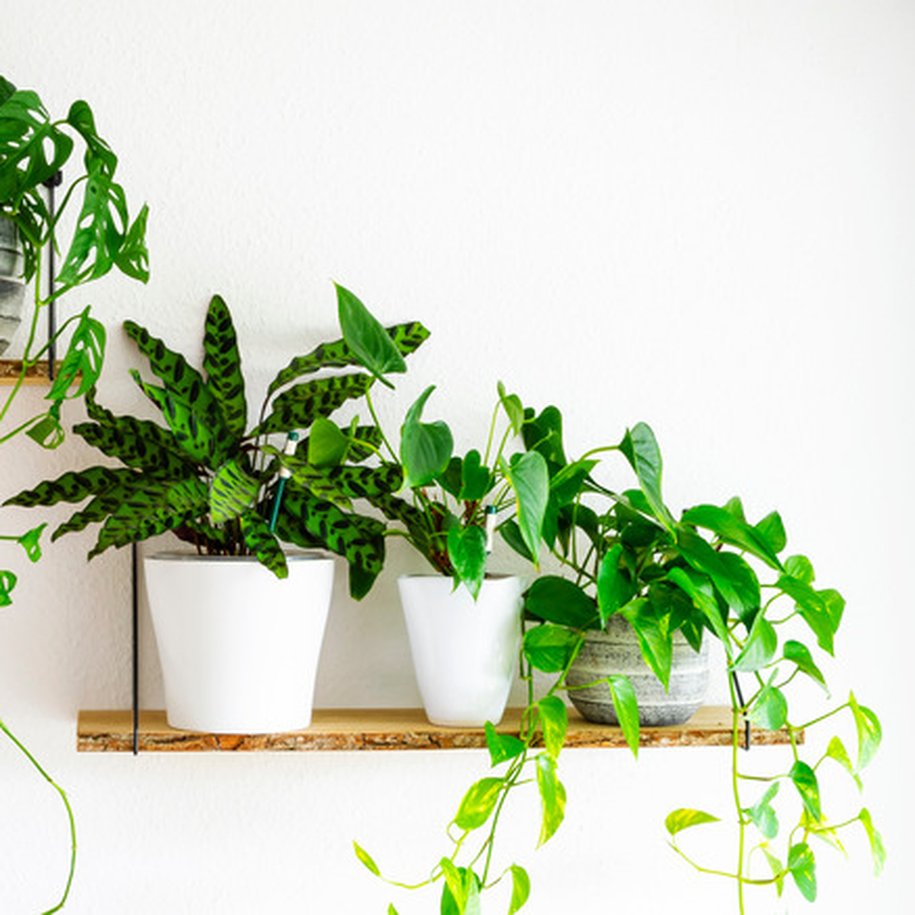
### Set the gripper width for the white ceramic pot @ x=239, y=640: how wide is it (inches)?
7 in

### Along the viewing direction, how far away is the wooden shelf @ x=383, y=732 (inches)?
71 in

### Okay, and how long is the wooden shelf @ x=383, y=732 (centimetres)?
70 cm

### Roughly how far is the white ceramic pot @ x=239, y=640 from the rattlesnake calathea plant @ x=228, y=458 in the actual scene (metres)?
0.19 m

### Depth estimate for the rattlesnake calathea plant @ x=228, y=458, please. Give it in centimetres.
186 cm

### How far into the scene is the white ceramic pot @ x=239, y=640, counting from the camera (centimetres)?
178 cm

